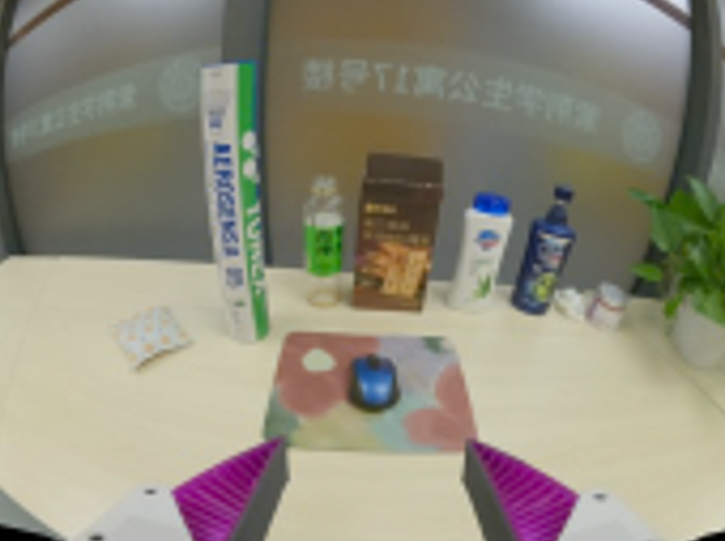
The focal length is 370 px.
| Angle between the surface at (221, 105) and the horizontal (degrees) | 87 |
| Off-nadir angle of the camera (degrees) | 60 |
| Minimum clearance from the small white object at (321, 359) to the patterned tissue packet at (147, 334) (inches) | 7.1 |
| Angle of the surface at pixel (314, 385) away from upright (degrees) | 88 |
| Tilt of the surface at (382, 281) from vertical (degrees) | 0 |
